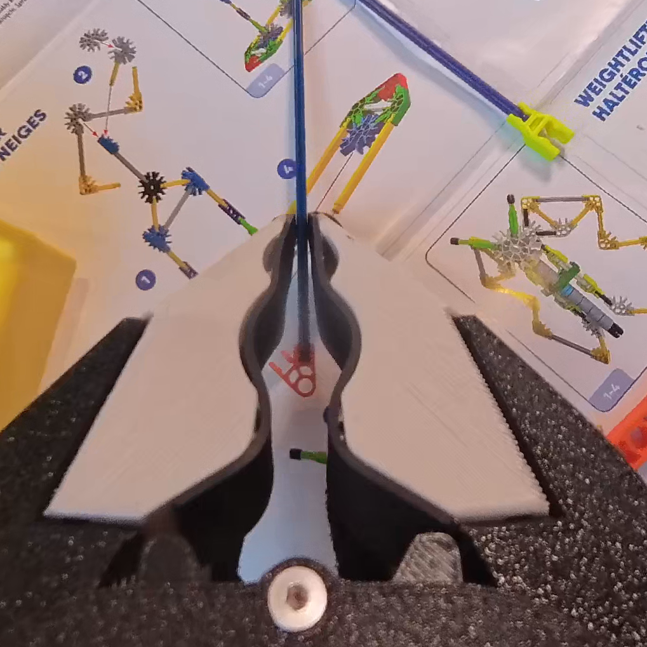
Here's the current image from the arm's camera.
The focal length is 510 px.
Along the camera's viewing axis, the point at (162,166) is 0.17 m out.
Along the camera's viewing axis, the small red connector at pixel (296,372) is 0.16 m out.
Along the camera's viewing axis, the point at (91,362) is 0.09 m out.
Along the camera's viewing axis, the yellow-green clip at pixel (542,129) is 0.16 m out.
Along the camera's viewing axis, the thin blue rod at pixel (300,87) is 0.16 m out.
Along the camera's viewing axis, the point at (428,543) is 0.06 m out.
